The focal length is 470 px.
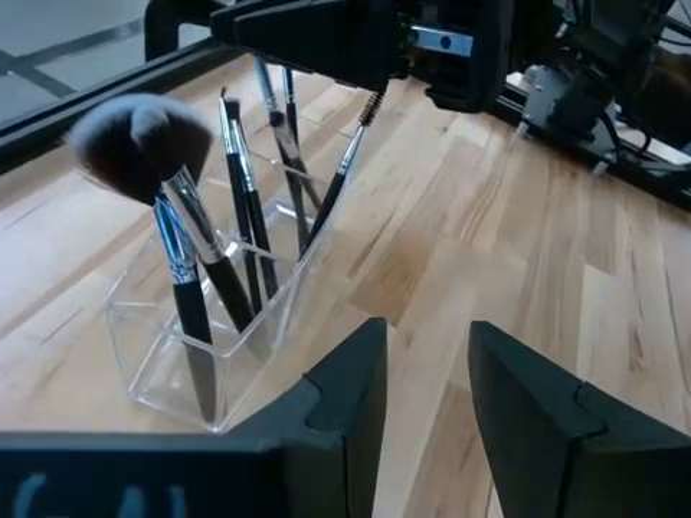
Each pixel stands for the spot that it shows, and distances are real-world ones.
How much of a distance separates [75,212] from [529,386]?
32.4 cm

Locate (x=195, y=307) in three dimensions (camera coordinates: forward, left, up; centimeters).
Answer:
(22.5, 6.9, -2.3)

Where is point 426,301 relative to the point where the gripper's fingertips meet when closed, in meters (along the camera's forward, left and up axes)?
(0.229, -0.038, -0.011)

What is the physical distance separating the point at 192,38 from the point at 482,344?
1.616 ft

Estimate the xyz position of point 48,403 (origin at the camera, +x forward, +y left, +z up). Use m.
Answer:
(0.237, 0.142, -0.070)

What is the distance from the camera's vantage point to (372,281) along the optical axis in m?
0.34

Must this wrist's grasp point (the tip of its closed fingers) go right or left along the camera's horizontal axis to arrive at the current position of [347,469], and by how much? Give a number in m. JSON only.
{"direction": "left", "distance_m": 0.021}

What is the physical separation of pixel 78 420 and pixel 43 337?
2.08 inches

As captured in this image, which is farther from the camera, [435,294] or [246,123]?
[246,123]

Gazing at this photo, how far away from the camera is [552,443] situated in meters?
0.06

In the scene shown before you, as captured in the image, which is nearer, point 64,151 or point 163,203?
point 163,203

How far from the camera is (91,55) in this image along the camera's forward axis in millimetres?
1830

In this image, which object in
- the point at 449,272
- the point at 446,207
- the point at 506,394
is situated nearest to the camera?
the point at 506,394

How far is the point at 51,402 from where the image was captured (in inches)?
9.37

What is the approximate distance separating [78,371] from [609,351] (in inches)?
14.00

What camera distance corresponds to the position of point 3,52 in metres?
1.71

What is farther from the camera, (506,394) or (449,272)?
(449,272)

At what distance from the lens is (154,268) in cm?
30.4

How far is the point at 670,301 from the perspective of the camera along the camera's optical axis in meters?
0.41

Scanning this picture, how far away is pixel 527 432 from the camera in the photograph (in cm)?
7.1

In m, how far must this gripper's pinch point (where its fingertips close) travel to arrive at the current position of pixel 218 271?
0.14

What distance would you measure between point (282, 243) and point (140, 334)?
0.368ft

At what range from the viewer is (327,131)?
454 millimetres

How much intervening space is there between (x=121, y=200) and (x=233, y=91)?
178mm

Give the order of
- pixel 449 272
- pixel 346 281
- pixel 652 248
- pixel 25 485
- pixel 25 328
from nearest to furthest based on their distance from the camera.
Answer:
1. pixel 25 485
2. pixel 25 328
3. pixel 346 281
4. pixel 449 272
5. pixel 652 248

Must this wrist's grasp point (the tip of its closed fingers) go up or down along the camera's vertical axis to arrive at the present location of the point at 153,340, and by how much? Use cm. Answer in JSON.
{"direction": "down", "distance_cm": 2.5}

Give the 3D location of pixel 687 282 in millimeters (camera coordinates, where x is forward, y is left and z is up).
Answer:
(432, -344, -24)
